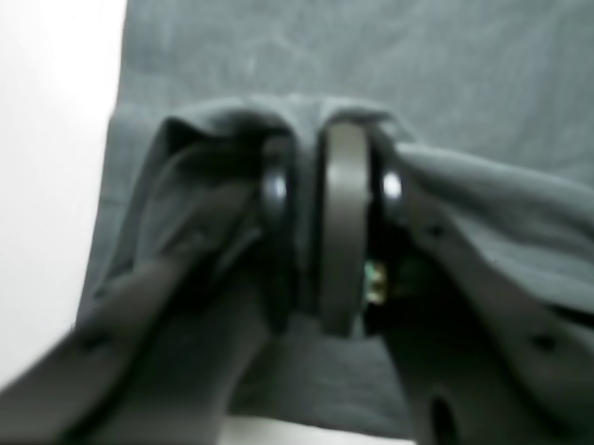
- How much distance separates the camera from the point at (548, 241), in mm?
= 179
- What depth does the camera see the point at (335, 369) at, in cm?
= 18.8
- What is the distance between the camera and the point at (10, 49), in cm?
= 17.9
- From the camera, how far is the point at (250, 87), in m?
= 0.183
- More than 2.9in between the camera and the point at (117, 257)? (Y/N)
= Y
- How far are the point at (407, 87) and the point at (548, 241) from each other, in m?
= 0.075
